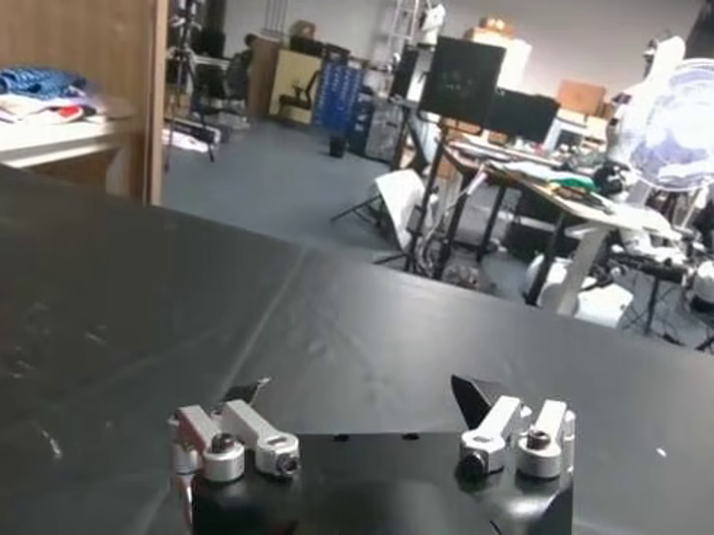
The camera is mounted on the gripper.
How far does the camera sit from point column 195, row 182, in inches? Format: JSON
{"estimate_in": 141.0}
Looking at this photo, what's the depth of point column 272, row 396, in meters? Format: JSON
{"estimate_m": 0.345}
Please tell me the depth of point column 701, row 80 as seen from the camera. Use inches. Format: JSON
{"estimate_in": 52.7}
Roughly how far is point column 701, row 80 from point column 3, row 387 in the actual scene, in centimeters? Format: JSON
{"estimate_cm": 167.3}
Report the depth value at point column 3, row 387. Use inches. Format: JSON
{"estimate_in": 11.4}
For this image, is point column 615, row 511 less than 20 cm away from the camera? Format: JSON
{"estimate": false}
